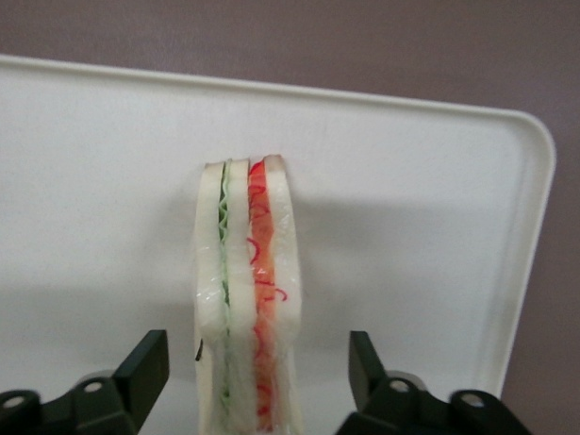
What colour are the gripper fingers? Black.
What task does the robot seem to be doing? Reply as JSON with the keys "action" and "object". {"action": "picking up or placing", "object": "sandwich"}
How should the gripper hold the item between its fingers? Gently, without squashing it.
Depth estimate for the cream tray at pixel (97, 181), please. About 211 mm.
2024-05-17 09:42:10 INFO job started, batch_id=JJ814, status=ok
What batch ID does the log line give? The batch ID in the log line is JJ814.
